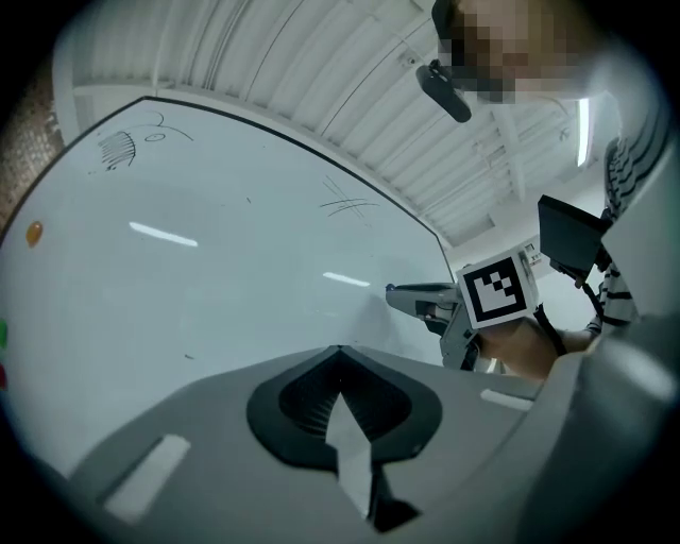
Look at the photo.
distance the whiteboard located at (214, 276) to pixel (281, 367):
13cm
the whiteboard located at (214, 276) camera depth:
14cm
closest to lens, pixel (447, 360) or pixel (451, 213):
Pixel (447, 360)
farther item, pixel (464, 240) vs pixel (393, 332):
Pixel (464, 240)
